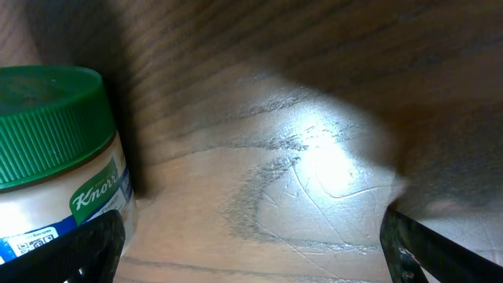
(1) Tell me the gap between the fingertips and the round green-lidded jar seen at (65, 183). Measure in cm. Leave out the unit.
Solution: 6.6
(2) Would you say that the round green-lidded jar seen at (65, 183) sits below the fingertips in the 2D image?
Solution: no
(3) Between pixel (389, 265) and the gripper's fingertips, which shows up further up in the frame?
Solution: the gripper's fingertips
